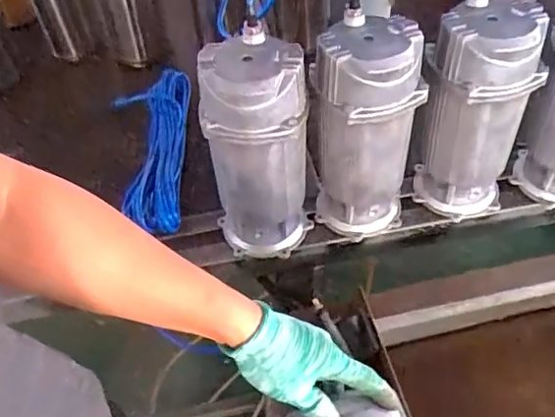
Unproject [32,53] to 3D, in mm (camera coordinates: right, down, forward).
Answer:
(-530, -335, 1215)

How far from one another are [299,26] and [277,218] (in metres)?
0.606

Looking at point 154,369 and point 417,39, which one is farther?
point 154,369

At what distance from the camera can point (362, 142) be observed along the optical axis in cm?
69.7

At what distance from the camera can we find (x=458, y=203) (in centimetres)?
84.7

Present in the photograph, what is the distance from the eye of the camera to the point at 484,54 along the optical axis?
661 millimetres

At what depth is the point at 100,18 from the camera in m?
1.156

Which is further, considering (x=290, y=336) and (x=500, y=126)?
(x=500, y=126)

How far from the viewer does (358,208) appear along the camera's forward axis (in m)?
0.813

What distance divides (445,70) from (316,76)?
0.163m

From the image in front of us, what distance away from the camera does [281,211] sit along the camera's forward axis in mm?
769

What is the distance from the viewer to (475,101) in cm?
69.0

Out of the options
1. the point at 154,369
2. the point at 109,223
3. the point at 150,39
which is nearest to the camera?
the point at 109,223

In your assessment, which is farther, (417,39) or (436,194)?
(436,194)

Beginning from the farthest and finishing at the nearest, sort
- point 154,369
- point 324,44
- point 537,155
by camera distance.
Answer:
1. point 154,369
2. point 537,155
3. point 324,44

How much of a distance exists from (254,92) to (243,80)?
21 millimetres

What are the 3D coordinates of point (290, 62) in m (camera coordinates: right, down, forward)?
(0.015, -0.167, 0.640)

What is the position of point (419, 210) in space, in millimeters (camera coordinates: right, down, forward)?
(225, 4, 884)

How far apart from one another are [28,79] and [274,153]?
0.812m

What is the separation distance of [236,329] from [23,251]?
18.8 cm

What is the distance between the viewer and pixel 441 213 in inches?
33.80

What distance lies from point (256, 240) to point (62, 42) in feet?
2.305

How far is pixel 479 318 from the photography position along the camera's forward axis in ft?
2.672
